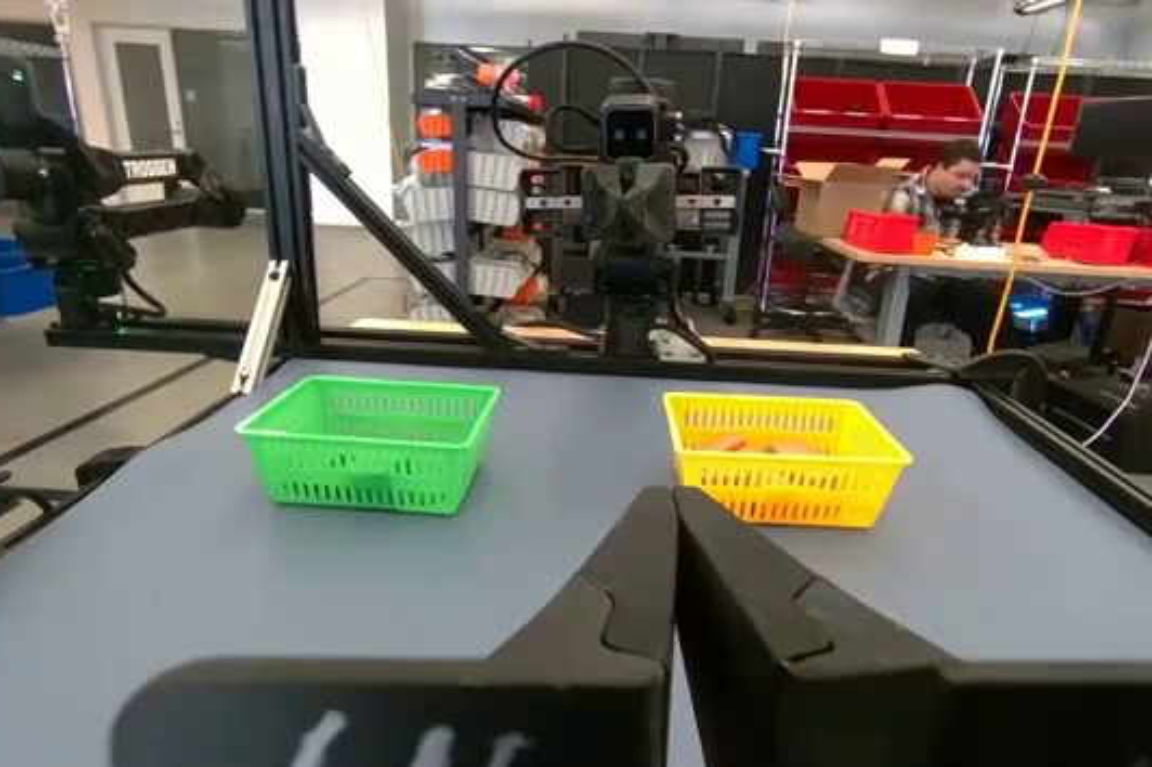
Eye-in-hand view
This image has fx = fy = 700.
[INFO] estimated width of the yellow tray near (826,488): 140 millimeters
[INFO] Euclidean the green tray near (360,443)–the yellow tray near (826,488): 292 millimeters
